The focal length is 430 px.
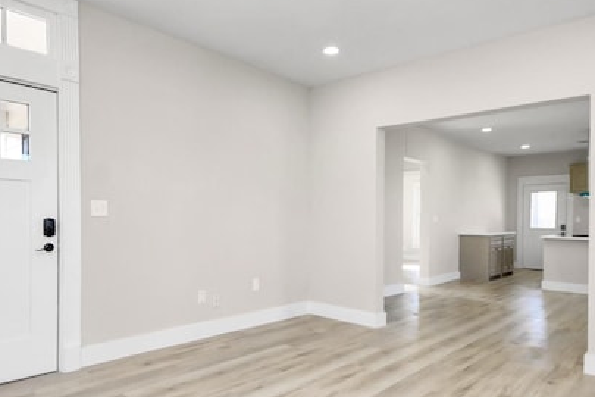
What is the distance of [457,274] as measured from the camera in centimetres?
845

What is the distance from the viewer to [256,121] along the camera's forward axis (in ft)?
15.8

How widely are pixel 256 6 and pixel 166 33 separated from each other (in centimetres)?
99

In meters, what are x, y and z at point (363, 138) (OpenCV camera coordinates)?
(0.74, -0.66, 4.95)

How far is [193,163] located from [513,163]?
9.24 metres

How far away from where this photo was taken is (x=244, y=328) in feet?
14.8

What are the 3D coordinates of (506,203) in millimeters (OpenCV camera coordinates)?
(5147, 150, 10801)

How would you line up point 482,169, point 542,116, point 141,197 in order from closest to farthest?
point 141,197
point 542,116
point 482,169

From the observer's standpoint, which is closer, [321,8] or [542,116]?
[321,8]

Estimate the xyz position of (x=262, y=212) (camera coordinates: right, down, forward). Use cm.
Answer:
(-40, 17, 484)

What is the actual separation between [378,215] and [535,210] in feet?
24.4

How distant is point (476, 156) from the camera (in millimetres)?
9499

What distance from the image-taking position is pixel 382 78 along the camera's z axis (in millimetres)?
4795

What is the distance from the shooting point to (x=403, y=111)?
459 cm

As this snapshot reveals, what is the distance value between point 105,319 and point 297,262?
238cm

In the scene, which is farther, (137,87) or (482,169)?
(482,169)

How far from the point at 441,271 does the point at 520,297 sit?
1.59 meters

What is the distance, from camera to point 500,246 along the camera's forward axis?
864 cm

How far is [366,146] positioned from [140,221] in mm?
2566

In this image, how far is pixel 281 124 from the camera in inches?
201

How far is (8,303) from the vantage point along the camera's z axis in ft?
9.81

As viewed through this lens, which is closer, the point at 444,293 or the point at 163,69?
the point at 163,69

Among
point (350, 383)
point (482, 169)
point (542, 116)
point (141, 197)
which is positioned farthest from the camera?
point (482, 169)
